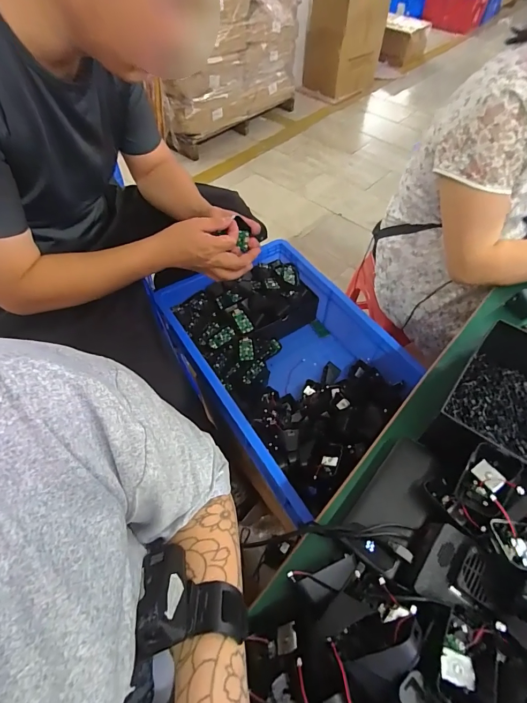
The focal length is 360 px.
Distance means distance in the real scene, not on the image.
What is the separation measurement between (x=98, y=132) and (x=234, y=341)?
478mm

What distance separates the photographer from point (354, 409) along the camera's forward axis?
0.785 meters

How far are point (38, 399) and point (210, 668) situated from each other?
0.212 metres

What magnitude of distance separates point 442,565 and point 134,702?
0.282 meters

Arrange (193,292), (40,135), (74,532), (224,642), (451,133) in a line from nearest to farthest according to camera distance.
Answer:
(74,532), (224,642), (40,135), (451,133), (193,292)

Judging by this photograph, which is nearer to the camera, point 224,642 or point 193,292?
point 224,642

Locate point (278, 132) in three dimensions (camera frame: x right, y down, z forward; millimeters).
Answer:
(105, -1562, 2551)

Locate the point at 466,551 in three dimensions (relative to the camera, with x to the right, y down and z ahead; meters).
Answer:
(0.194, 0.191, 0.341)

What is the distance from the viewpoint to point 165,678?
1.129 ft

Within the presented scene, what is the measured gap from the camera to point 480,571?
330mm

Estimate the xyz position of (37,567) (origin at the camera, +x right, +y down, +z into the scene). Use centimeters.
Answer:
(-10.4, 10.0, 16.5)

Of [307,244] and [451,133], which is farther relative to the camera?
[307,244]

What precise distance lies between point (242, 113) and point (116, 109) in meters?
2.100

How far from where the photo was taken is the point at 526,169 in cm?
56.6

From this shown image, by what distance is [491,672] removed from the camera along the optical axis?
0.926 feet

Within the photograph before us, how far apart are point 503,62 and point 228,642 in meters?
0.819

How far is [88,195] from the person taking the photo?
2.148 feet

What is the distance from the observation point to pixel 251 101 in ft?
7.853

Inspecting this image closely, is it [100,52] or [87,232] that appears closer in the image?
[100,52]

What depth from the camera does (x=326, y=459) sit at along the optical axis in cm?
66.0

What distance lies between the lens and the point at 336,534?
389mm

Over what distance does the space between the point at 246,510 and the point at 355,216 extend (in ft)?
5.340

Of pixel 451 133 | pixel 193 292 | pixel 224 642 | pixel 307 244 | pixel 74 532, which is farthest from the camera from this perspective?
pixel 307 244
